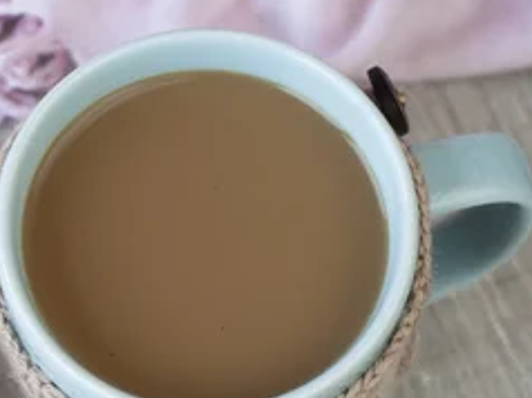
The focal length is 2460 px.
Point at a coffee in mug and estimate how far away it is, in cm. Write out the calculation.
Location: (202, 240)
Edges: (23, 222), (385, 258)
Span in pixels = sqrt((385 - 23)**2 + (258 - 222)**2) = 364 px
Actual span ~ 8.3 cm
Depth = focal length * actual span / span in pixels = 2460 * 8.3 / 364 = 56.1 cm
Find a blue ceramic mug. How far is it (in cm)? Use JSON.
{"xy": [454, 195], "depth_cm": 55.4}
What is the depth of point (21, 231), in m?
0.558
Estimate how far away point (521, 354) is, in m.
0.649
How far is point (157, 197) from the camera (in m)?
0.566
